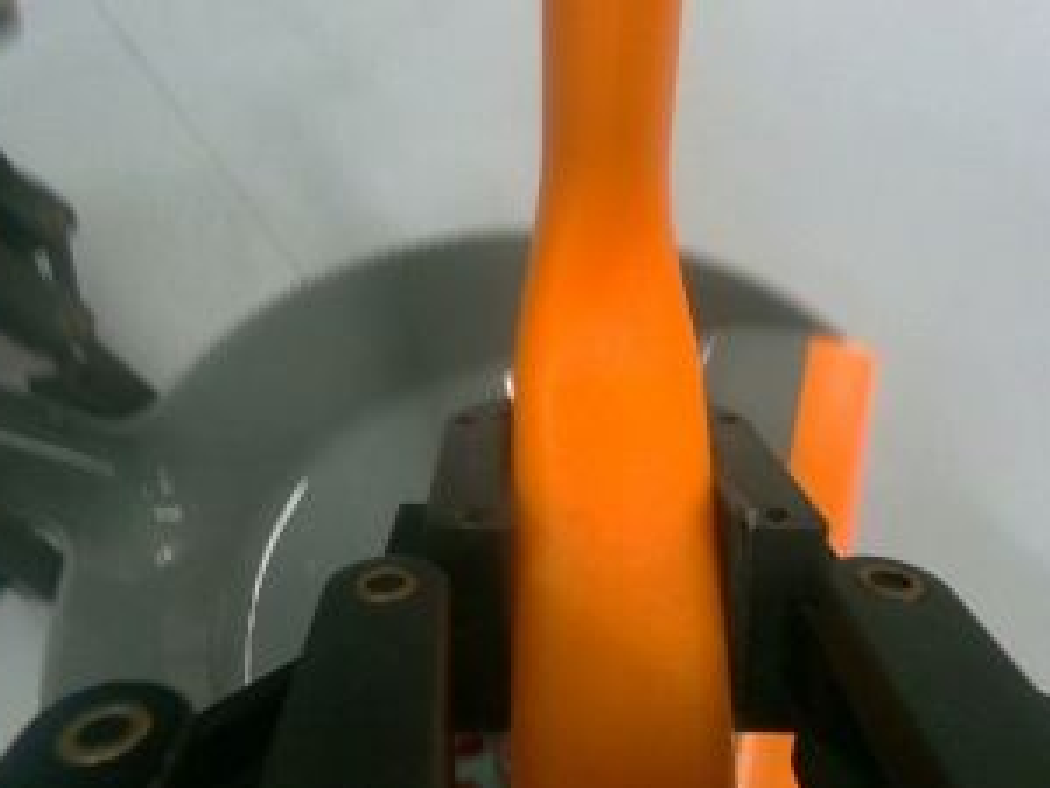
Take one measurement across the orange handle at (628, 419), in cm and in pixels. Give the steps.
Actual size ~ 2.2 cm
Opposite edges: (516, 424), (705, 417)
Size in pixels = sqrt((705 - 516)**2 + (424 - 417)**2) = 189 px
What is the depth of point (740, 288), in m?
0.198
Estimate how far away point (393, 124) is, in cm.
24.6
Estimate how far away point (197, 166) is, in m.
0.251
